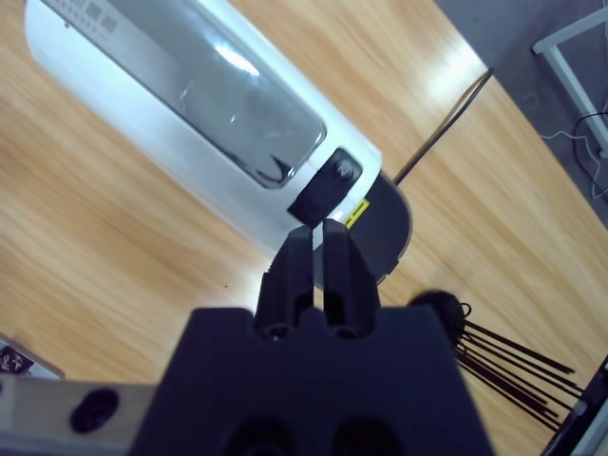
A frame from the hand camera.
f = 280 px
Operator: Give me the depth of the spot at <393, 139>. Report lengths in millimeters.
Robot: 400
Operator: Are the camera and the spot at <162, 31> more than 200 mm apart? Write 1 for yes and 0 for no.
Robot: 0
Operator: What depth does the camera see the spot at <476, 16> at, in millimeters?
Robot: 1249
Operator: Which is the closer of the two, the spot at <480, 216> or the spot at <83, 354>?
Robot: spot at <83, 354>
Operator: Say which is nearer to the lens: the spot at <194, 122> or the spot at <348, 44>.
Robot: spot at <194, 122>
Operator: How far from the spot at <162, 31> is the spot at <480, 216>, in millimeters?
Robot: 464
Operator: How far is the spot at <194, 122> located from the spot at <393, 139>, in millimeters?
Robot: 323
